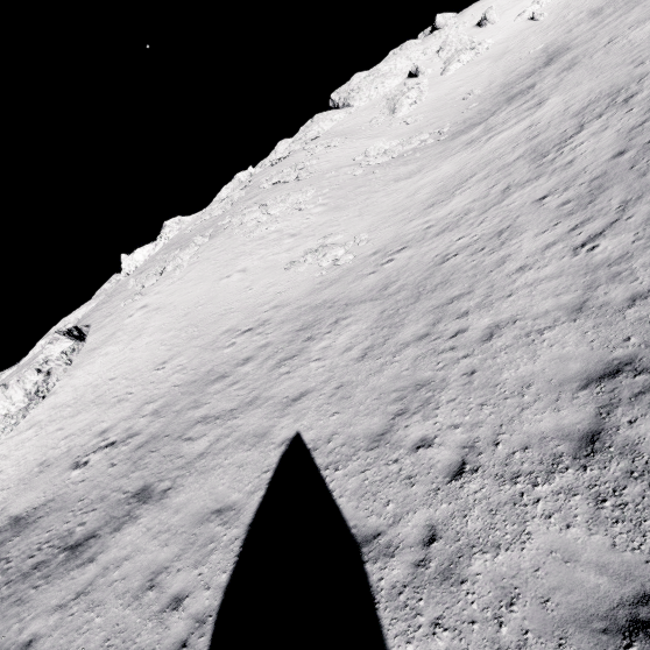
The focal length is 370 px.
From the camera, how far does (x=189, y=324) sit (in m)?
23.5

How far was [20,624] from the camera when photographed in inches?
368

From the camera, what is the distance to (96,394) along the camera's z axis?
2193 cm

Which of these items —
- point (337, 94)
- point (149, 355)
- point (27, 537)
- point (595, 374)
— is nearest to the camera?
point (595, 374)

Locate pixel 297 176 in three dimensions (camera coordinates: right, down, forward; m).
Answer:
(-2.87, -15.85, 39.23)

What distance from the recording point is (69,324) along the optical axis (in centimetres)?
3571

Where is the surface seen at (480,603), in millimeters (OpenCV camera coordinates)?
(2082, 3710, 5022)

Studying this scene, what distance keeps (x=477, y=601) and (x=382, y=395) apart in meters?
5.37

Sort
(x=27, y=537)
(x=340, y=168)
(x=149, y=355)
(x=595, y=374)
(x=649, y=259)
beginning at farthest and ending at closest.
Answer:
(x=340, y=168) > (x=149, y=355) > (x=27, y=537) > (x=649, y=259) > (x=595, y=374)

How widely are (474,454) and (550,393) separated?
6.53 feet

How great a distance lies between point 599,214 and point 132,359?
24.5 metres

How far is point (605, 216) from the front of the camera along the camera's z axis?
11368 mm

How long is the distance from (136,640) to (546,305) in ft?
38.0

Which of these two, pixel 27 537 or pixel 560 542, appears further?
pixel 27 537

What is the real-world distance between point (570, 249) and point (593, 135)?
10.3 m

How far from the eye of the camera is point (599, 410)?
6426mm

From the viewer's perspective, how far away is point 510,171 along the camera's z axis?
1923cm

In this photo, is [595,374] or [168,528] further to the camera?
[168,528]

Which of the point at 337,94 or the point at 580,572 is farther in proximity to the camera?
the point at 337,94

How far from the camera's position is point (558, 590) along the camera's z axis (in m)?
4.71

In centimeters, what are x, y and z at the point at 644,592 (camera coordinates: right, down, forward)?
(371, 309, 428)

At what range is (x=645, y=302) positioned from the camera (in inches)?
308

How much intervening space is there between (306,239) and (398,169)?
36.9 ft
